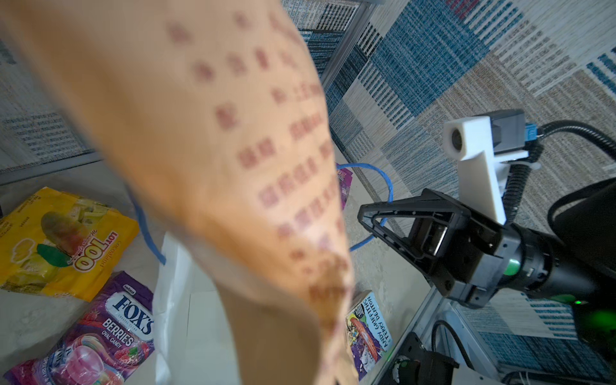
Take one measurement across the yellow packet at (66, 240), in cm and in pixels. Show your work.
True size ≈ 16.3 cm
Edges: (59, 296), (73, 194)
Size in pixels = sqrt((73 - 59)^2 + (296 - 194)^2) = 103 px
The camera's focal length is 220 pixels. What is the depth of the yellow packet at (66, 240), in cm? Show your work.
Distance from the camera = focal length * true size / size in pixels = 220 * 16.3 / 103 = 34.8 cm
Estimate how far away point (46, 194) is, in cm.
37.9
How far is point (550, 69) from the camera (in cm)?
39.4
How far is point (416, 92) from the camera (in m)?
0.577
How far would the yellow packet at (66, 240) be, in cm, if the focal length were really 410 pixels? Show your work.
Distance from the camera = focal length * true size / size in pixels = 410 * 16.3 / 103 = 64.9 cm
